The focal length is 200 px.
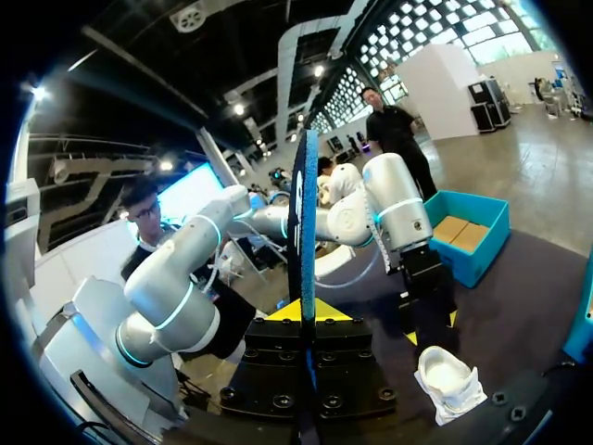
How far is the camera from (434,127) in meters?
4.49

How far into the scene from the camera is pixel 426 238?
0.31 metres

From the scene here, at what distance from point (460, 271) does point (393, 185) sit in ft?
1.27

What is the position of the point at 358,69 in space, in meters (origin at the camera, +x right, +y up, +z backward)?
(1.781, 5.848, -5.260)

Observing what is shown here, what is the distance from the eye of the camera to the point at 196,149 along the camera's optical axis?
17.940 ft

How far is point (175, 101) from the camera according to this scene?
3373mm

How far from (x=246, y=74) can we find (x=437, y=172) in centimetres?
539.8

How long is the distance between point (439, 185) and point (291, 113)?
20.012 feet

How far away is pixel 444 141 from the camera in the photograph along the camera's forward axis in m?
4.32

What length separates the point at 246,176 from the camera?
6.89 meters

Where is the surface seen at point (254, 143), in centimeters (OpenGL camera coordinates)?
(-212.0, 324.2, -677.1)

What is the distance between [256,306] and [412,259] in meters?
2.85

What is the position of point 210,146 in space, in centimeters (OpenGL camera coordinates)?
(-328.5, 269.0, -549.0)

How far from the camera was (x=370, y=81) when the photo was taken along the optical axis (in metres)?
5.38

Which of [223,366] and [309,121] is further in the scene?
[309,121]

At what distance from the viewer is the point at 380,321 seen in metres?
0.56

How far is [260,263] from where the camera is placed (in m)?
3.63

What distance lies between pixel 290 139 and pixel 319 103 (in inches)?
72.38

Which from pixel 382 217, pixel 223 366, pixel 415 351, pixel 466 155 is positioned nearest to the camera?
pixel 382 217

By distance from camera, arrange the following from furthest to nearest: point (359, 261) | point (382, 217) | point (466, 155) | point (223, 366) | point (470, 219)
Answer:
point (466, 155) > point (223, 366) > point (359, 261) > point (470, 219) > point (382, 217)

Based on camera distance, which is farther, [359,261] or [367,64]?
[367,64]

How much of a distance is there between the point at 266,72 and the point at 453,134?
5.73m

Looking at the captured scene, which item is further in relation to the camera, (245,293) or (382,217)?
(245,293)
